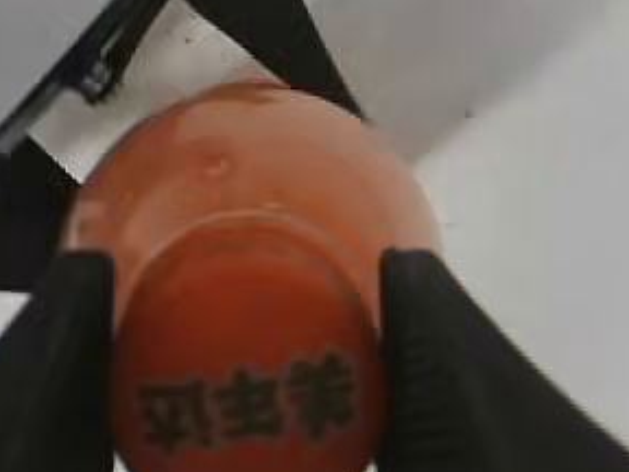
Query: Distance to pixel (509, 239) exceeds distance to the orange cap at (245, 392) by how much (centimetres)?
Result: Measured from the camera, pixel (509, 239) sits behind the orange cap at (245, 392) by 25 cm.
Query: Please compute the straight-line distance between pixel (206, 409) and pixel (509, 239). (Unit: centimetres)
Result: The vector from pixel (206, 409) to pixel (509, 239) has a length of 26 cm.
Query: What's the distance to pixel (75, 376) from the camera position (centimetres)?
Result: The distance from the camera to pixel (75, 376) is 9 cm.
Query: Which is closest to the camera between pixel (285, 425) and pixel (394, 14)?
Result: Of pixel (285, 425) and pixel (394, 14), the camera is closer to pixel (285, 425).
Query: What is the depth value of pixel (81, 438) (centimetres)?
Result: The range from the camera to pixel (81, 438) is 10 cm.
